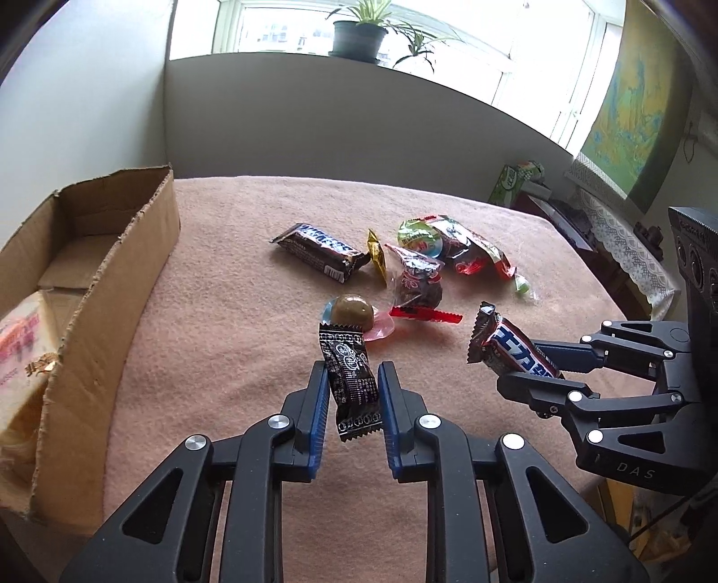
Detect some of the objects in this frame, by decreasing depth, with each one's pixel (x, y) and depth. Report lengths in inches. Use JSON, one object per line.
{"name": "cardboard box", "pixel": [510, 181], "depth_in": 31.2}
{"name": "green wrapped candy", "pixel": [415, 235], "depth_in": 9.7}
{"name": "red candy wrapper", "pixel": [468, 252], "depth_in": 9.5}
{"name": "red candy wrapper", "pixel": [418, 291], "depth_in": 7.2}
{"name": "brown round candy", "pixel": [347, 309], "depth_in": 6.8}

